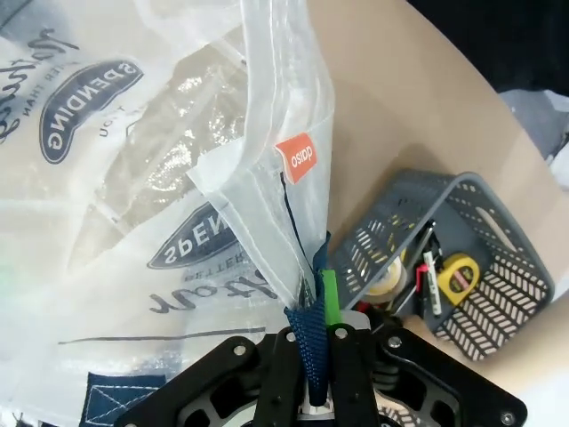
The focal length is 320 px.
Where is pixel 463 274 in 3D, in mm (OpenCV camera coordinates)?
(223, 68, 359)

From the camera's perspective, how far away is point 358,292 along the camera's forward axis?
25.2 centimetres

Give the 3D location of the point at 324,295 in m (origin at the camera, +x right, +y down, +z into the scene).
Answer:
(0.015, 0.028, 0.118)

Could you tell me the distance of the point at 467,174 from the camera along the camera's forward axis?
0.23 metres

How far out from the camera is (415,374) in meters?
0.08

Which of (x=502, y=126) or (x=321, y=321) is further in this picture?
(x=502, y=126)

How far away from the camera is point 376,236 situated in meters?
0.29

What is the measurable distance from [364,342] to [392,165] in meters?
0.30

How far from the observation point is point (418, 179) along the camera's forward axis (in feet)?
0.97

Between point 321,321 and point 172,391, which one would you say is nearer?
point 172,391

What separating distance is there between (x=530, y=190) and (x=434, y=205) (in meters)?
0.29

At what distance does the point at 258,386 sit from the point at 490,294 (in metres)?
0.37

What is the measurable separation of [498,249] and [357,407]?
1.183 ft

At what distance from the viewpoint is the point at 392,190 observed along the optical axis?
1.113ft

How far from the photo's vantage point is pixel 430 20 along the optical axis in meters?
0.33

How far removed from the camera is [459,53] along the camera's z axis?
32.6 cm

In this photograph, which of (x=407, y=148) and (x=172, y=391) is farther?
(x=407, y=148)
